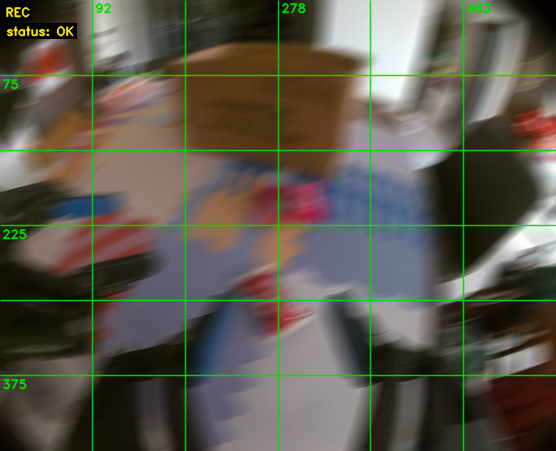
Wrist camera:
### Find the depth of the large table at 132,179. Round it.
roughly 27 cm

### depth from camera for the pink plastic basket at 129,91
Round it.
roughly 42 cm

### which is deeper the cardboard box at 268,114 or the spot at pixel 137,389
the cardboard box at 268,114

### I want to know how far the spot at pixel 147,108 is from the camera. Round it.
roughly 43 cm

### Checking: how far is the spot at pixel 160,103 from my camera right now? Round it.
roughly 44 cm

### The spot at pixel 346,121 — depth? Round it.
roughly 18 cm

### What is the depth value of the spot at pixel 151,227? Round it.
roughly 22 cm

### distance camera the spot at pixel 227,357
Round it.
roughly 15 cm

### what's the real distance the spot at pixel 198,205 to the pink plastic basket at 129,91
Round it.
roughly 60 cm

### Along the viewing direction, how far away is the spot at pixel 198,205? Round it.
roughly 24 cm

